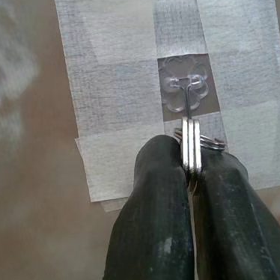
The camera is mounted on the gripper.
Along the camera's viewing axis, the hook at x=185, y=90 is 126 mm out.
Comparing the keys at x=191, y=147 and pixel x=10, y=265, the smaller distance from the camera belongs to the keys at x=191, y=147.
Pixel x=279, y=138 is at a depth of 139 mm.
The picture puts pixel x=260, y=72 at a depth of 129 mm.
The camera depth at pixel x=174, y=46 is 121 mm.
